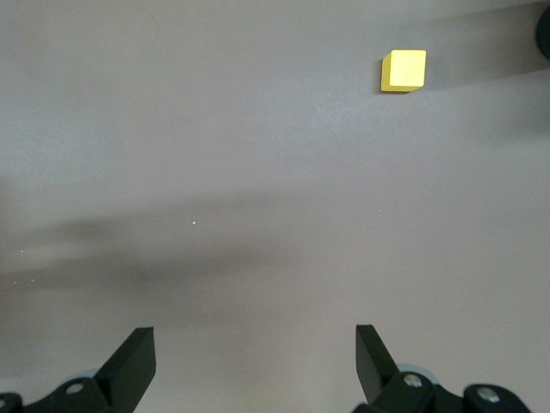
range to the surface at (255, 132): 55.4 cm
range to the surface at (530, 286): 57.8 cm
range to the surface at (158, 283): 60.5 cm
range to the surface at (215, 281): 60.0 cm
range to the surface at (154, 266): 60.0 cm
